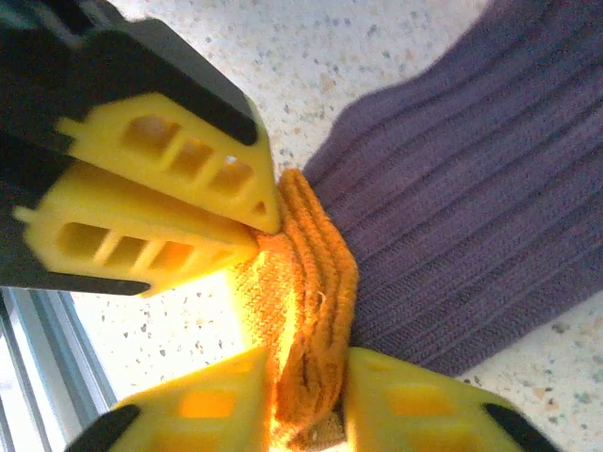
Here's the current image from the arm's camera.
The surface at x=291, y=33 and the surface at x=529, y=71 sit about 9.3 centimetres from each other.
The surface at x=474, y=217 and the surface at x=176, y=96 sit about 7.7 centimetres from each other.
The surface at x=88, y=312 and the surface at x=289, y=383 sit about 14.7 centimetres from each other.
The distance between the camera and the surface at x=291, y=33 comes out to 15.2 centimetres.
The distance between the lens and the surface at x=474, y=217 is 9.7 centimetres.
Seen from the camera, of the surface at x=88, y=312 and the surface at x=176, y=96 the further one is the surface at x=88, y=312.
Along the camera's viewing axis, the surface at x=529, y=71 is 10.0 centimetres out.
